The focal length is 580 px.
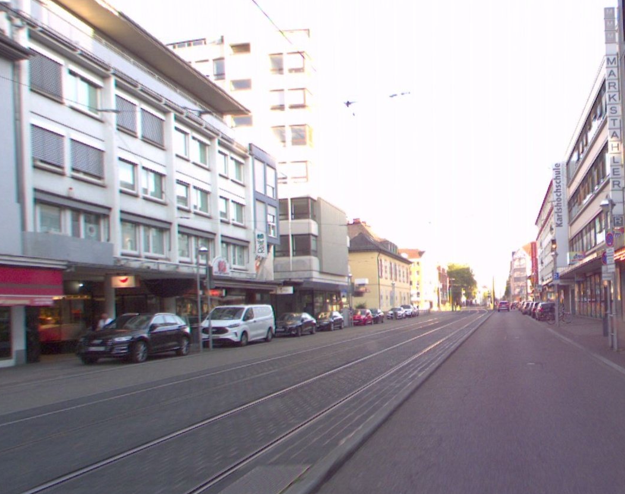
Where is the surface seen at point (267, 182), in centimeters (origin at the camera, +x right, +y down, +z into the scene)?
(-282, -443, 4444)

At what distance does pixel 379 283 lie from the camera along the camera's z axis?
77.0 metres

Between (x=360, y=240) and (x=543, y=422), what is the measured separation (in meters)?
72.5

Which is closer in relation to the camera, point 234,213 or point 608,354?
point 608,354

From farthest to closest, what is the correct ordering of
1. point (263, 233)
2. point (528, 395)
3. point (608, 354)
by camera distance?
point (263, 233) → point (608, 354) → point (528, 395)

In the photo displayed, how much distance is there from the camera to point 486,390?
30.3 feet

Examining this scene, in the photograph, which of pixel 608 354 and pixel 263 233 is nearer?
pixel 608 354

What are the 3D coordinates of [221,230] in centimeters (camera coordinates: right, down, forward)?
(-503, -86, 3830)

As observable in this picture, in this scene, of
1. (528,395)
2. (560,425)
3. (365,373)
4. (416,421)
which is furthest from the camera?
(365,373)

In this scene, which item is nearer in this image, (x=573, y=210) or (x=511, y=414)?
(x=511, y=414)

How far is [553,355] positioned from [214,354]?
1361 centimetres

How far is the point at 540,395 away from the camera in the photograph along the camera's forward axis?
8.42 metres

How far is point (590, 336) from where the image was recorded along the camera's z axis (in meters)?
21.2

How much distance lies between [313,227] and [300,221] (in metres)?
1.18

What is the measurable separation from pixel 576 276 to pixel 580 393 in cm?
3337

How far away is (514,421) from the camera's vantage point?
264 inches

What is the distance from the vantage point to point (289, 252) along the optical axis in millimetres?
57851

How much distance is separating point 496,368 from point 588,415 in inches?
221

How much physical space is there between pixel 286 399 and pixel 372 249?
6801 centimetres

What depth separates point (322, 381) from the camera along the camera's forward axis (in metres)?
11.5

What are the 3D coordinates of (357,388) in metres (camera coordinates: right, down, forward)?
(0.77, 2.44, 10.23)

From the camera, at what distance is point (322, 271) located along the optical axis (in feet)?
182

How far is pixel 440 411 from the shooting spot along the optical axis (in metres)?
7.74
